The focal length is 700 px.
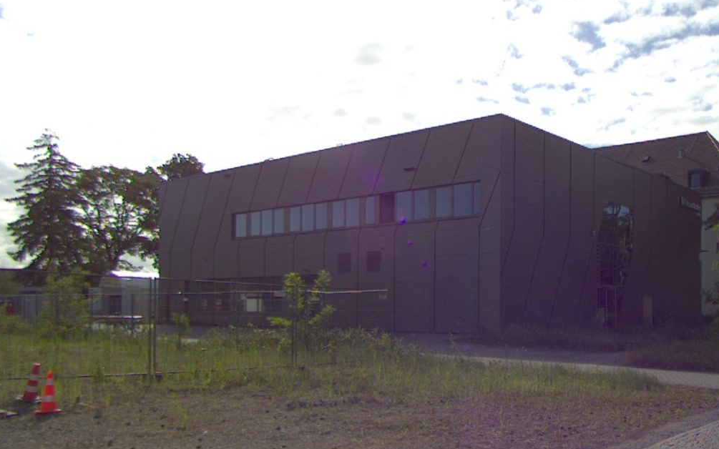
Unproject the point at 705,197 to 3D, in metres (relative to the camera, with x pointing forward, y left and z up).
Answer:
(62.64, -32.06, 2.59)

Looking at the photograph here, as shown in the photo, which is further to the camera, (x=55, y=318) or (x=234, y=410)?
(x=55, y=318)

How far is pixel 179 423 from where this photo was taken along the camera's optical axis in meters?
8.46

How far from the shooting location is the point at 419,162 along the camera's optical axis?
35881mm

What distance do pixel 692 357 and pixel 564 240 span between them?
19.5m

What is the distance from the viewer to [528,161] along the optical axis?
34494 millimetres

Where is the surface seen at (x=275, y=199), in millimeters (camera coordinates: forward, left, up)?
(44163, 4985, 1361)

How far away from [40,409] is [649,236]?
4258cm

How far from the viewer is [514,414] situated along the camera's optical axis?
939cm

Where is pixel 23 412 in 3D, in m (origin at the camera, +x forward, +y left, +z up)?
(8.92, 4.04, -2.21)

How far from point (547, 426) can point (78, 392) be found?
6.62 metres

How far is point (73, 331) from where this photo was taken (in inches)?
1167

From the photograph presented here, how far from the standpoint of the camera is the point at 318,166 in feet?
136

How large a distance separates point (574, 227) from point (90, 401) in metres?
31.8

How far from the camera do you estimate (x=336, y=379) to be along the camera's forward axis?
11.6 metres

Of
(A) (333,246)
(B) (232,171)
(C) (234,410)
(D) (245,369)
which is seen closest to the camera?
(C) (234,410)

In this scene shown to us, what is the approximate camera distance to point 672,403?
400 inches

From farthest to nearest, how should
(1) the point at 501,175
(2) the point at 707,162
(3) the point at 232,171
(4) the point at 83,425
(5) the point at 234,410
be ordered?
1. (2) the point at 707,162
2. (3) the point at 232,171
3. (1) the point at 501,175
4. (5) the point at 234,410
5. (4) the point at 83,425

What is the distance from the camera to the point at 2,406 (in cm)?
938

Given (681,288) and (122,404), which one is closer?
(122,404)

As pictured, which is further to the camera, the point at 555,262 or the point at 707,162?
the point at 707,162

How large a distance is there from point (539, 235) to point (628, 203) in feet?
36.4

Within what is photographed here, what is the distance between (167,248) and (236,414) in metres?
45.0
